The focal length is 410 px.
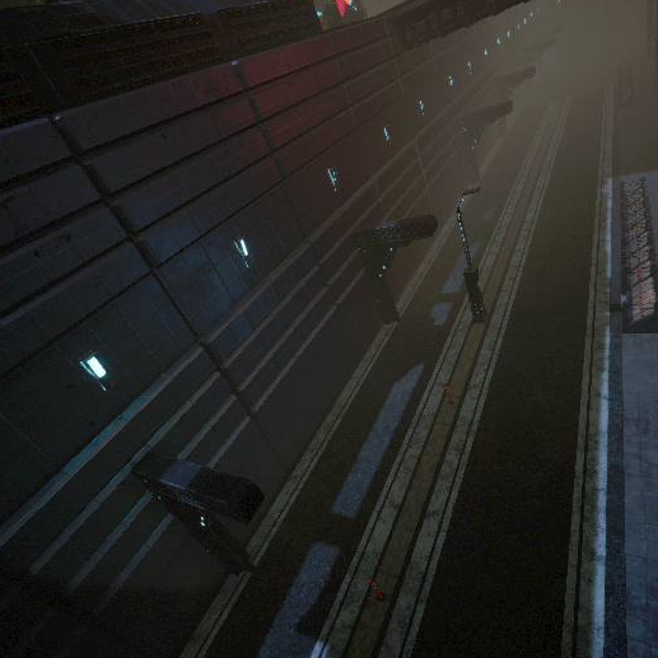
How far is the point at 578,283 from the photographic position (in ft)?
55.2

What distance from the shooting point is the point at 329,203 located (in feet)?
54.3

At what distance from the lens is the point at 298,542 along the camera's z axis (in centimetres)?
1209

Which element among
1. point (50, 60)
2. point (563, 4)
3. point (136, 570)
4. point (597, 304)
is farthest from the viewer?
point (563, 4)

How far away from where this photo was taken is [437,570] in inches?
393

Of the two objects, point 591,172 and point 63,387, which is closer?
point 63,387

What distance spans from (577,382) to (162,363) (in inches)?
493

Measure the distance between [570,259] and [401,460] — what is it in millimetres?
12758

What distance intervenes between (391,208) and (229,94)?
1077 cm

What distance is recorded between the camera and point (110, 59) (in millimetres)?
10163

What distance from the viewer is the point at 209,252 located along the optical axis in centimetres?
1181

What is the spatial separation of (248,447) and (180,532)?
290 cm

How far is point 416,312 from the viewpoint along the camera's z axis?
1966cm

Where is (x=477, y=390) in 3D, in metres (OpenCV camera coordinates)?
(5.29, 2.15, 14.20)

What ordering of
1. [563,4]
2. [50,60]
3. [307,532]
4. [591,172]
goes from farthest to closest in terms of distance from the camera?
[563,4] > [591,172] > [307,532] > [50,60]

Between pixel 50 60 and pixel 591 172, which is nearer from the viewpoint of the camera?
pixel 50 60

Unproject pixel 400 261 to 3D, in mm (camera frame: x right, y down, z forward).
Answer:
(3883, -3633, 21788)

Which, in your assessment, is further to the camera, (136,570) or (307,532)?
(307,532)

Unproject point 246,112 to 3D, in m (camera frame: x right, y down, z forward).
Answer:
(-2.53, -6.69, 12.69)

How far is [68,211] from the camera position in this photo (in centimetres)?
869

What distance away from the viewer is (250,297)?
12979 mm

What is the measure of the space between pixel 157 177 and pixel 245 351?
5.31 meters

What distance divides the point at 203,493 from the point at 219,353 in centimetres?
451
